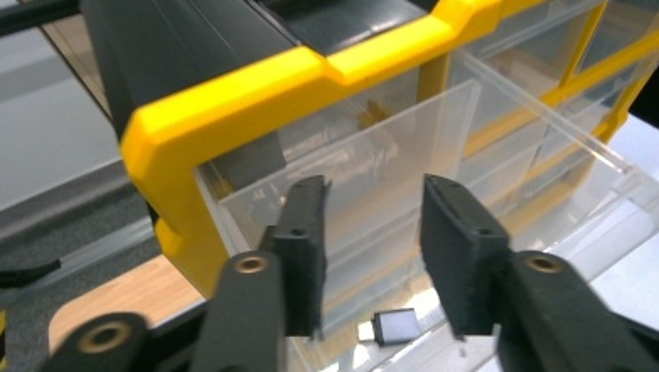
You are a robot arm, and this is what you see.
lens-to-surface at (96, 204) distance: 131.1 cm
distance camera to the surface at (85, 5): 18.1 cm
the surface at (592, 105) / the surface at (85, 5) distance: 33.5 cm
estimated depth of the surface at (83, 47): 107.0 cm
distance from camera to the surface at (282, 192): 12.1 cm
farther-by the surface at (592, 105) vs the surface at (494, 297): 19.8 cm
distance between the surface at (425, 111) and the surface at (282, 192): 6.5 cm
